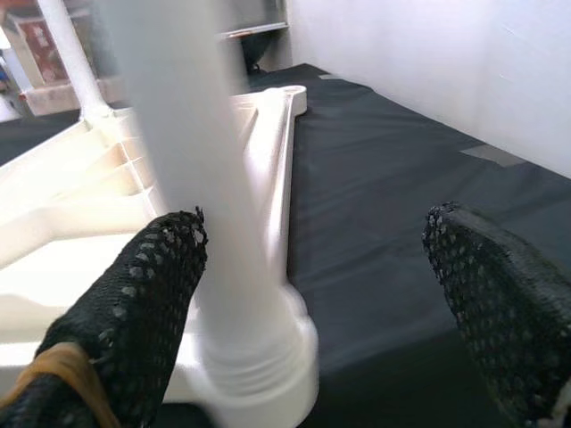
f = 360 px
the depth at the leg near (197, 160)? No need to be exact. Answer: Close to 102 mm.
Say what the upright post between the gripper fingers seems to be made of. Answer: Plastic
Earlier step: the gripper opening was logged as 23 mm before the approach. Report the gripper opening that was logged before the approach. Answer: 23 mm
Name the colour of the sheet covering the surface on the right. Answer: Black
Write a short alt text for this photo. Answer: Gripper fingers near a shelf unit's post
